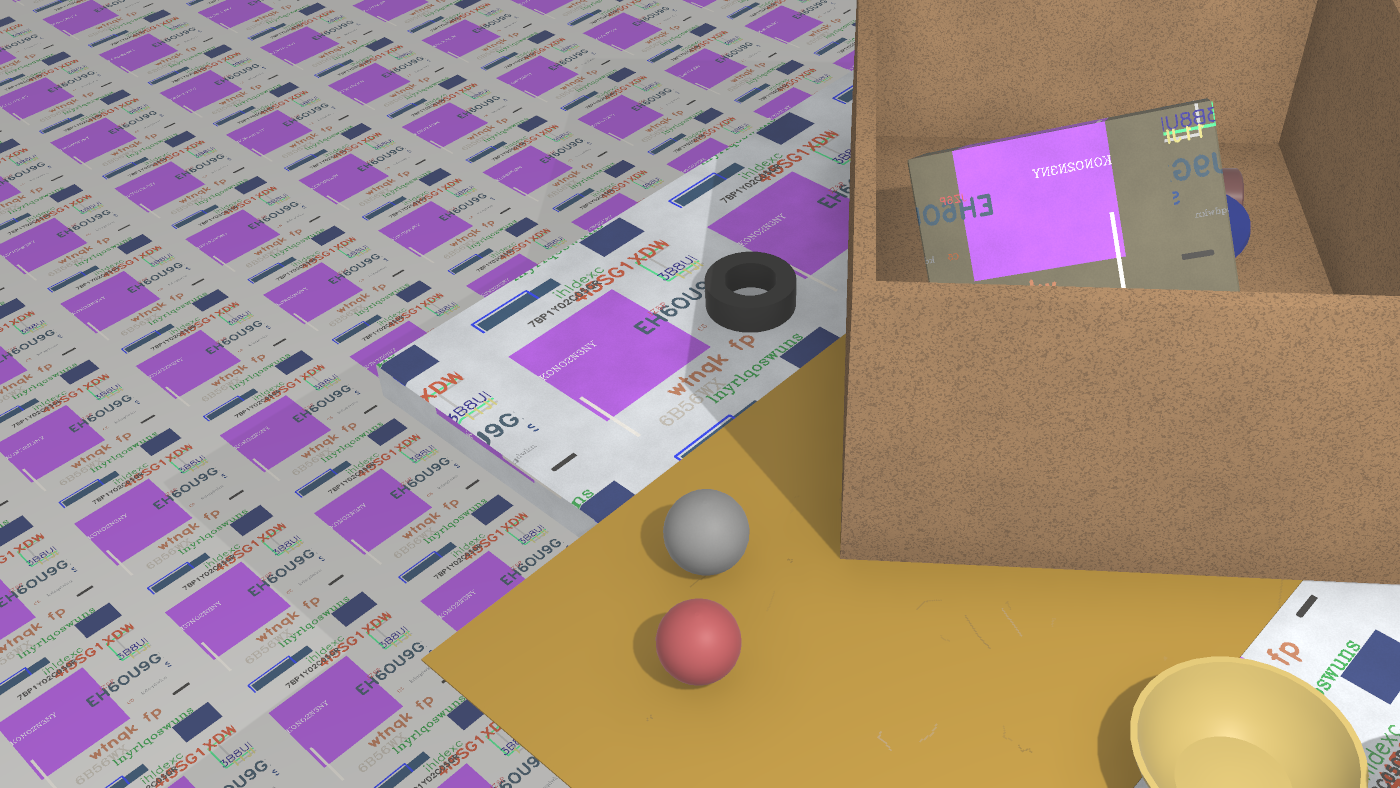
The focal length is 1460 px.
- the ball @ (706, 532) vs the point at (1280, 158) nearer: The ball @ (706, 532).
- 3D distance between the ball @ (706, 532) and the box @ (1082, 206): 25.6 cm.
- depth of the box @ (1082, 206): 74.9 cm.
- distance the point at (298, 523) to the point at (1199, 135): 113.8 cm.
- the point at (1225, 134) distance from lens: 99.7 cm.
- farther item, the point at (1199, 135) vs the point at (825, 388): The point at (825, 388).
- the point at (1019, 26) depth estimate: 95.7 cm.
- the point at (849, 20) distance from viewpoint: 238.6 cm.
